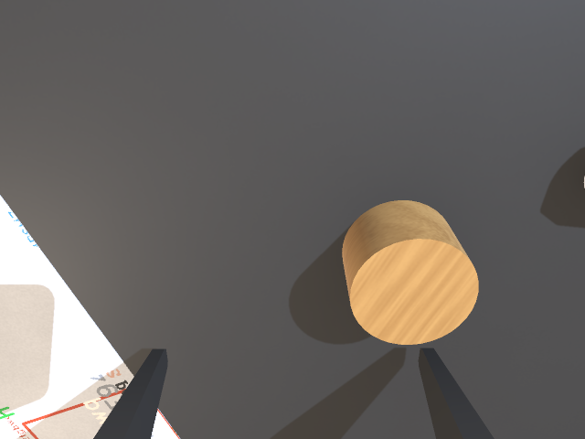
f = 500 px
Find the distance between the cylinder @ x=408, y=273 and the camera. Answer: 113 millimetres
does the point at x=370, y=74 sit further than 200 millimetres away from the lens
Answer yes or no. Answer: no
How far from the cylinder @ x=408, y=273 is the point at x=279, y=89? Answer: 51 millimetres
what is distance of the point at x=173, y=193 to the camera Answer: 127 millimetres
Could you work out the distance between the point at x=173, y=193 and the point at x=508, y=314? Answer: 100 millimetres
